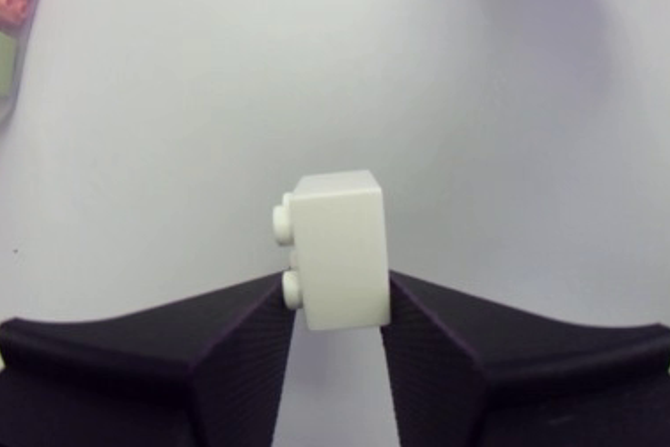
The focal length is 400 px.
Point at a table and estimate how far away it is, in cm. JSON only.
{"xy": [548, 169], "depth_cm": 16.8}
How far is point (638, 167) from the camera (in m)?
0.169
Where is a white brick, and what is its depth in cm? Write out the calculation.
Position in the image: (339, 254)
Endpoints: (290, 254), (387, 247)
Apparent size = √((387 − 290)² + (254 − 247)²) = 97 px
Real size ≈ 2.4 cm
Distance = focal length × real size ÷ apparent size = 400 × 2.4 ÷ 97 = 9.9 cm
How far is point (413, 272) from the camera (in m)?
0.169
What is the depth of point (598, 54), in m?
0.168
